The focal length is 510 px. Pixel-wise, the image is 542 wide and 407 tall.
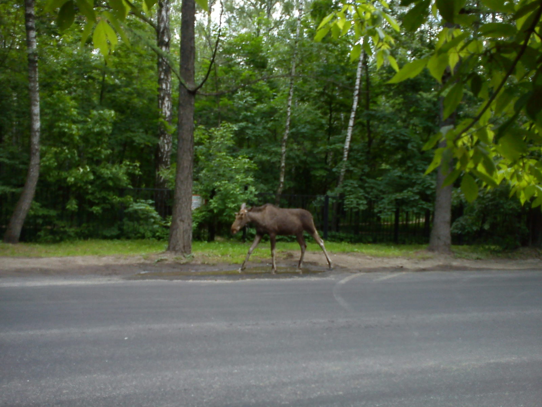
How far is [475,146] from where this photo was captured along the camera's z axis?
218 cm

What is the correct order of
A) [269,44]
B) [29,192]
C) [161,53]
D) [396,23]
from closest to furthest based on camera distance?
[396,23], [161,53], [29,192], [269,44]

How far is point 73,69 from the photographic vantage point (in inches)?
772

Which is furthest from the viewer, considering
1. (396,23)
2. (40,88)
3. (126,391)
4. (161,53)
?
(40,88)

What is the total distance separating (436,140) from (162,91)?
62.4 ft

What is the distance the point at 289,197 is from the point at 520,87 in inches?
738

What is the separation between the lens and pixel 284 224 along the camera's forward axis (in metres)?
13.0

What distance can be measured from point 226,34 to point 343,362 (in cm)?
2604

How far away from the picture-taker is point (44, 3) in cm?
236

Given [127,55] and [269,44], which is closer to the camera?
[127,55]

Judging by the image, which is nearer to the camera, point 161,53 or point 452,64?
point 452,64

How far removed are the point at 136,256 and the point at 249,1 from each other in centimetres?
2249

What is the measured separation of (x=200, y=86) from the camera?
13.3m

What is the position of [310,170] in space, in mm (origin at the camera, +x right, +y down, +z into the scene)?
(1936, -1607, 24969)

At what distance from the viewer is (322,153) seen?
80.5 ft

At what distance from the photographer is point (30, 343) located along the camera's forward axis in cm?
604

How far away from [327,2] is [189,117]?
7.91 meters

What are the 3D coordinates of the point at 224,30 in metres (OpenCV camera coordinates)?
(-2.67, -9.85, 29.19)

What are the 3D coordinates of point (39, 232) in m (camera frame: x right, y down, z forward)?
(-7.98, 0.98, 17.66)

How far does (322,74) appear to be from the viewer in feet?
75.0

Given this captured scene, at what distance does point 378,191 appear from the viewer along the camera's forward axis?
2100 centimetres

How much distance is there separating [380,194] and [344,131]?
17.0 feet

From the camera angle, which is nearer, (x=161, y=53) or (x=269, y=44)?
(x=161, y=53)
